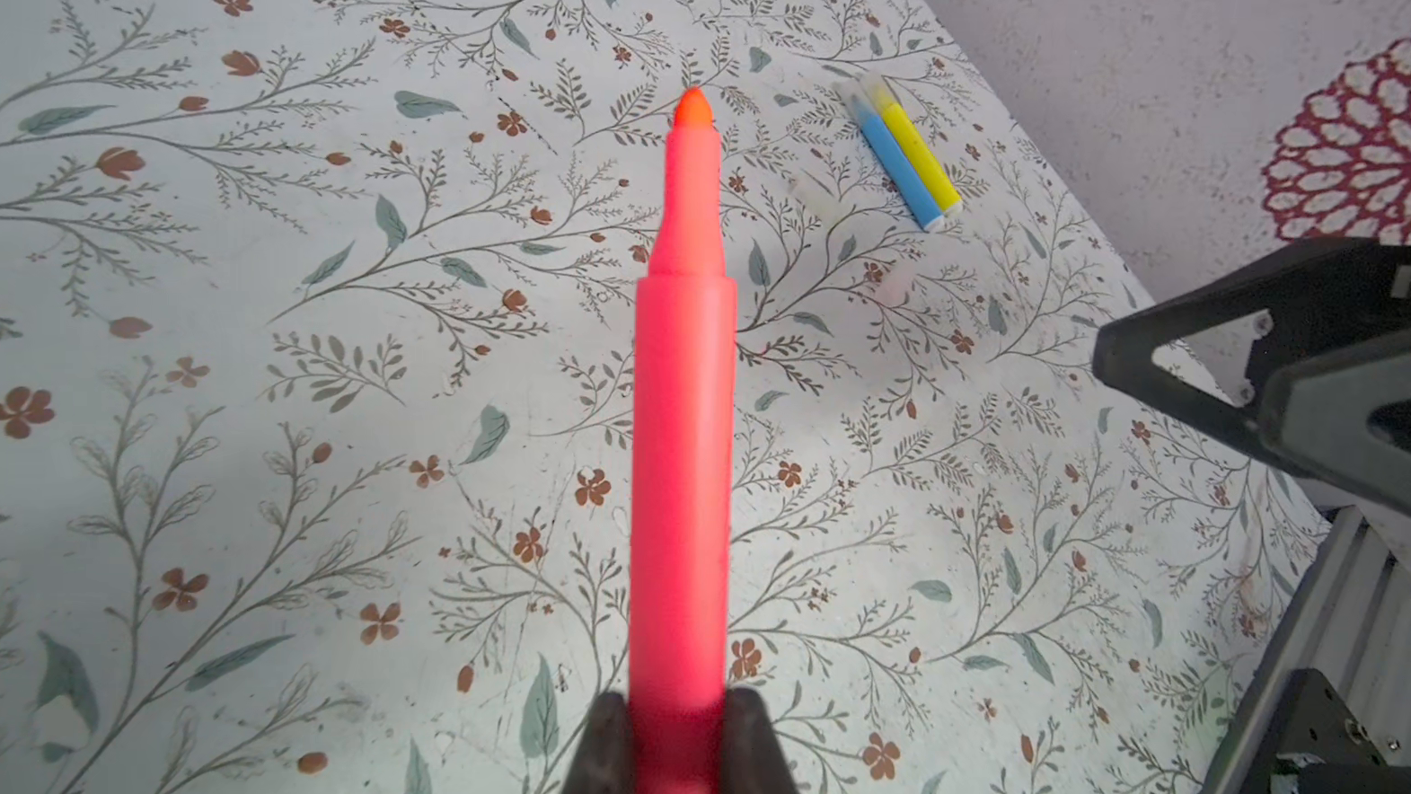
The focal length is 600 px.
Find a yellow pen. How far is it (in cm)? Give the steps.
Location: (916, 150)
Endpoints: (867, 75), (957, 212)
Size in the image = √((957 - 867)² + (212 - 75)²) = 164 px
True size ≈ 13.6 cm
Distance = focal length · true size / size in the image = 600 · 13.6 / 164 = 49.8 cm
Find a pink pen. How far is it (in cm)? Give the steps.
Location: (683, 390)
Endpoints: (633, 504), (729, 507)
Size in the image = √((729 - 633)² + (507 - 504)²) = 96 px
True size ≈ 1.4 cm
Distance = focal length · true size / size in the image = 600 · 1.4 / 96 = 8.8 cm
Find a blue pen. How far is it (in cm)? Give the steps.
Location: (868, 120)
Endpoints: (842, 82), (938, 229)
Size in the image = √((938 - 842)² + (229 - 82)²) = 176 px
True size ≈ 14.0 cm
Distance = focal length · true size / size in the image = 600 · 14.0 / 176 = 47.7 cm
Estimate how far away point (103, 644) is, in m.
0.188
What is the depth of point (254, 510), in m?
0.218
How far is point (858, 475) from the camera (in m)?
0.328
